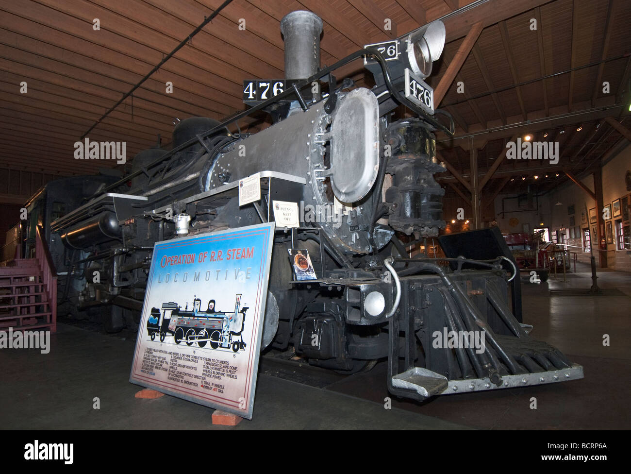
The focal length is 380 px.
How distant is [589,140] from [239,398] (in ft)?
57.8

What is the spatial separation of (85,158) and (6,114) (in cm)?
286

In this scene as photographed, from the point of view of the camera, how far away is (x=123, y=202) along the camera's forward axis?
14.1ft

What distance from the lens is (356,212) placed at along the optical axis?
299cm

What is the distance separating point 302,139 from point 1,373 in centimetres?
353

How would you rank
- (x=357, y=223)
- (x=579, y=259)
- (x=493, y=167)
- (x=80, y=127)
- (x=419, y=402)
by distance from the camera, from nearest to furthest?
(x=419, y=402), (x=357, y=223), (x=80, y=127), (x=493, y=167), (x=579, y=259)

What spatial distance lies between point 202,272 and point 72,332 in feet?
14.5

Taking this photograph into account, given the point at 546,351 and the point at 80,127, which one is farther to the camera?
the point at 80,127

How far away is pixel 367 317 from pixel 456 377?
26.7 inches

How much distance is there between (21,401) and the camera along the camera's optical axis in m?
2.76

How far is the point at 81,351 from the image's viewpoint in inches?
172

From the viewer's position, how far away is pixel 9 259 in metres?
9.64

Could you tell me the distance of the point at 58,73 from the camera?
6367 mm

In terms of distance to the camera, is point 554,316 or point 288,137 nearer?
point 288,137

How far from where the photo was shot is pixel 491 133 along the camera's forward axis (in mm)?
10023

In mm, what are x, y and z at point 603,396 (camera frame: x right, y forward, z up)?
(1854, 2432, -1023)

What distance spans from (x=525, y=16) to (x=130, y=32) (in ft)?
19.1

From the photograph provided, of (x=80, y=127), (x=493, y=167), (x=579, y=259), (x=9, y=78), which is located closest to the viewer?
(x=9, y=78)

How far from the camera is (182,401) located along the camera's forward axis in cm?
259

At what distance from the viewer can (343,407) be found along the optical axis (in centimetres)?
238

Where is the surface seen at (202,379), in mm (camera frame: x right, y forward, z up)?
(-684, 2289, -863)

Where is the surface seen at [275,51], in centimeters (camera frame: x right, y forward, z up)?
(-64, 604, 296)

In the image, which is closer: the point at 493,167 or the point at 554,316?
the point at 554,316
